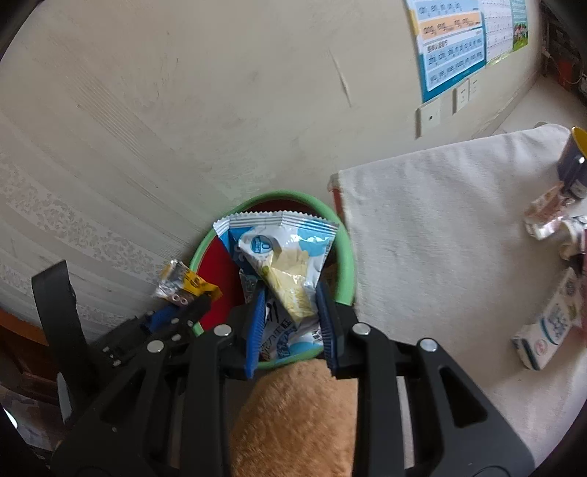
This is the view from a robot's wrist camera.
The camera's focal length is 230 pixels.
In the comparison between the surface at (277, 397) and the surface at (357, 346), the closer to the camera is the surface at (357, 346).
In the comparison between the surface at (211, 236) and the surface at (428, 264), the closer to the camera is the surface at (428, 264).
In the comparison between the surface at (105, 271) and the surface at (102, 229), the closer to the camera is the surface at (102, 229).
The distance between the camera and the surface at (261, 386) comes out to 179 mm.
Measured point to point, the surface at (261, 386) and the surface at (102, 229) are 331 mm apart.
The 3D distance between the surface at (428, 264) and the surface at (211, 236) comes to 311 mm.
